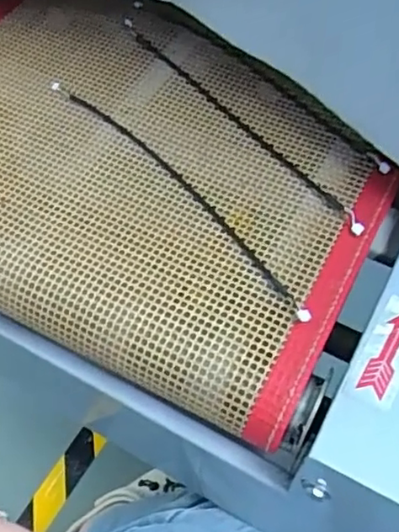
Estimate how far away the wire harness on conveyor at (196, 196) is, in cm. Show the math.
Endpoints: (56, 81), (309, 318)
Real size ≈ 24.5 cm
Size in the image = √((309 − 56)² + (318 − 81)²) = 347 px
Focal length ≈ 620 px
Depth = focal length × real size ÷ size in the image = 620 × 24.5 ÷ 347 = 43.8 cm
